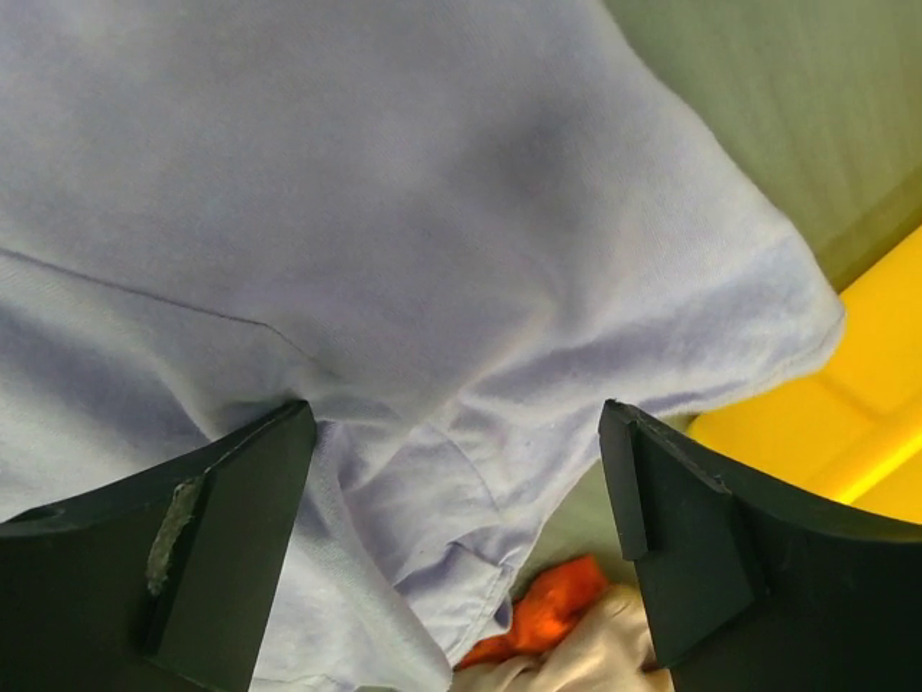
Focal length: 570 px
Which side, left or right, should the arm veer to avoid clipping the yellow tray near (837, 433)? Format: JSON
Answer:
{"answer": "left"}
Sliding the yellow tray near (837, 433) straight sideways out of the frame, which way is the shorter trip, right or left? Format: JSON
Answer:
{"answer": "right"}
